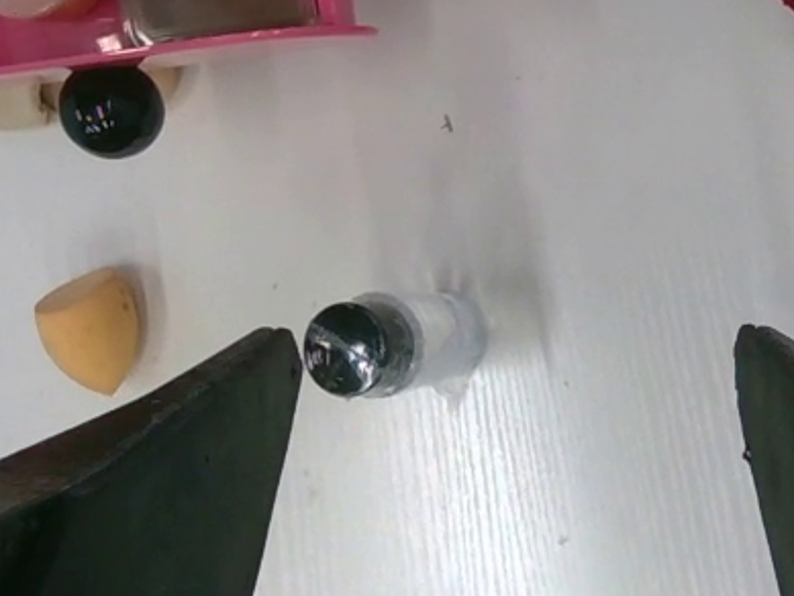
An arm moving in from the image's left side grabs the first object it reaches horizontally. Which is it, the bottle at <392, 343> or the black knob at <111, 98>? -> The black knob
Which of the bottle at <392, 343> or the black knob at <111, 98> would a wiper moving upward from the image's bottom border reach sooner? -> The bottle
After turning the image 90 degrees counterclockwise, is the bottle at <392, 343> below or above the black knob at <111, 98>? -> Above
